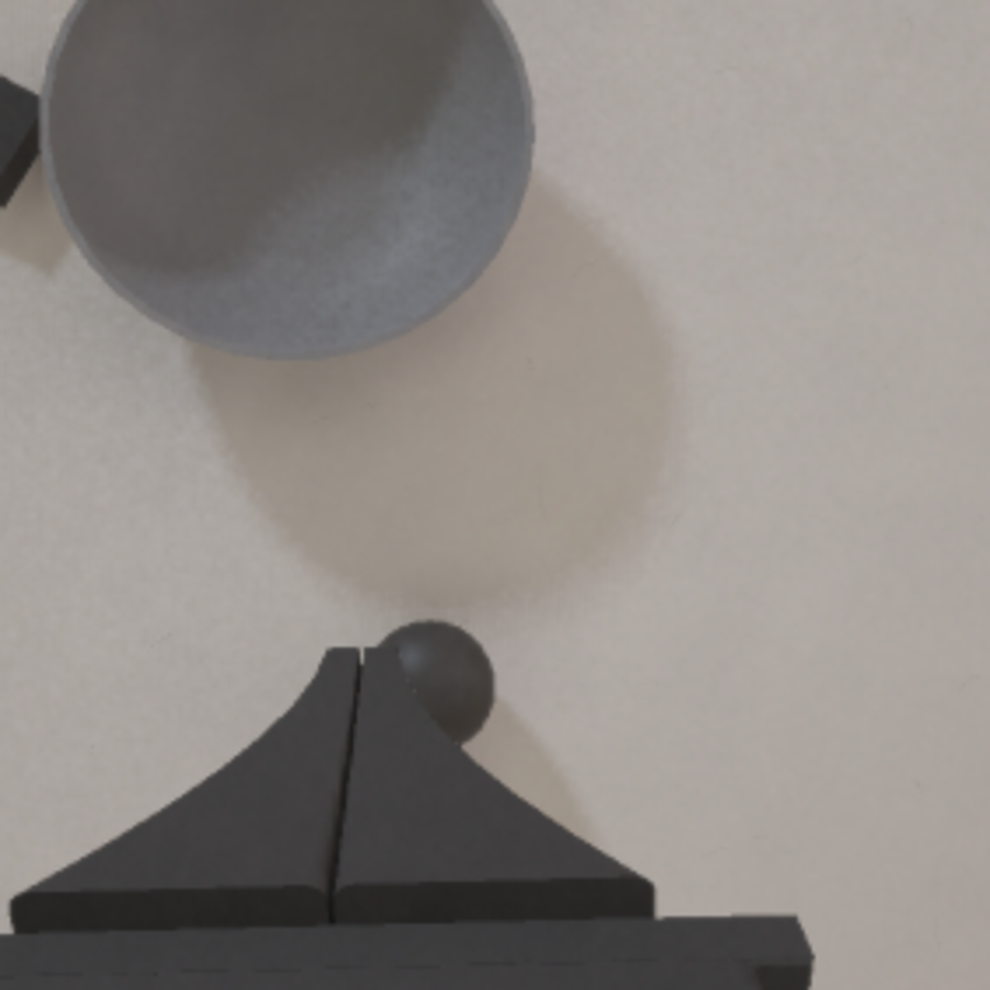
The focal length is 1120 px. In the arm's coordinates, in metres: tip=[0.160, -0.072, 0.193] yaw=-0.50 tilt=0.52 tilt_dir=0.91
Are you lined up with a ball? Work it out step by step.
Ball: pixel (446, 676)
Going straight down, the gripper lands at: (342, 648)
Gap right in the picture ≈ 0.031 m
Gap up in the picture ≈ -0.009 m
Picture right, in the arm's axes = (cos(yaw), sin(yaw)) = (cos(-0.50), sin(-0.50)) = (0.878, -0.479)
Picture up, in the arm's axes = (-sin(yaw), cos(yaw)) = (0.479, 0.878)
Move = gap right · picture right + gap up · picture up = 0.031 · (0.878, -0.479) + (-0.009) · (0.479, 0.878) = (0.023, -0.023) m
Goal = tip + move = (0.160, -0.072) + (0.023, -0.023) = (0.183, -0.095) m
Distance to move = √(0.023² + (-0.023)²) = 0.033 m
Lined up (within 0.02 m)? 0.033 ≥ 0.02, so no
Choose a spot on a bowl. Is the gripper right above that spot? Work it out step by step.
Bowl: pixel (288, 127)
Going straight down, the gripper lands at: (342, 648)
Gap right in the picture ≈ -0.014 m
Gap up in the picture ≈ 0.186 m
Picture right, in the arm's axes = (cos(yaw), sin(yaw)) = (cos(-0.50), sin(-0.50)) = (0.878, -0.479)
Picture up, in the arm's axes = (-sin(yaw), cos(yaw)) = (0.479, 0.878)
Move = gap right · picture right + gap up · picture up = -0.014 · (0.878, -0.479) + 0.186 · (0.479, 0.878) = (0.077, 0.170) m
Goal = tip + move = (0.160, -0.072) + (0.077, 0.170) = (0.237, 0.098) m
Distance to move = √(0.077² + 0.170²) = 0.187 m
Lined up (within 0.02 m)? 0.187 ≥ 0.02, so no
